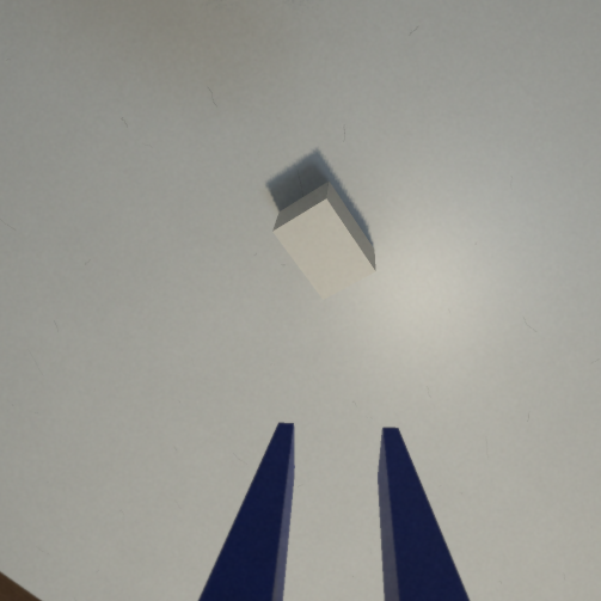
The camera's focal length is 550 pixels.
sensor-to-block at [325, 241] distance:
9 inches
excess range of the point at [51, 302] relative to the point at [90, 84]:
2 inches
proximity winner the point at [98, 538] vs the point at [344, 253]:
The point at [344, 253]
depth of the point at [492, 147]:
9 inches
deeper of the point at [486, 57] and the point at [129, 578]:
The point at [129, 578]
